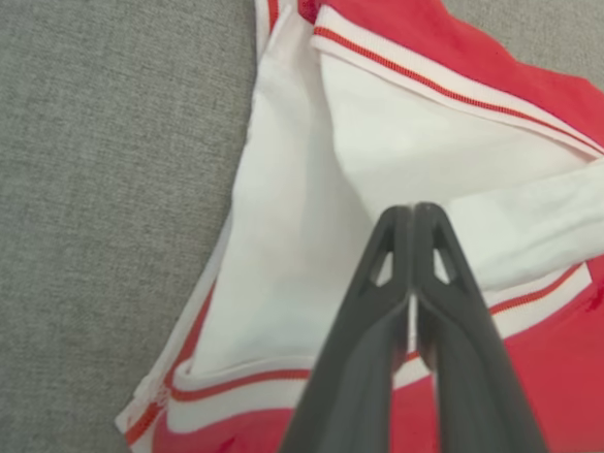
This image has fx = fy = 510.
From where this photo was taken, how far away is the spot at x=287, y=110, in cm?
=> Around 16.9 cm
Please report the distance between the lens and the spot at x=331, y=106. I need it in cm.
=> Around 16.6 cm
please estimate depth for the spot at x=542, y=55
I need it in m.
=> Around 0.231 m
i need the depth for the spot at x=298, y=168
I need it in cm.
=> Around 16.5 cm
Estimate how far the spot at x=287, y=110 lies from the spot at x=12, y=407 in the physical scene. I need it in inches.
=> Around 4.4 in
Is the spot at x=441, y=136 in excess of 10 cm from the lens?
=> Yes
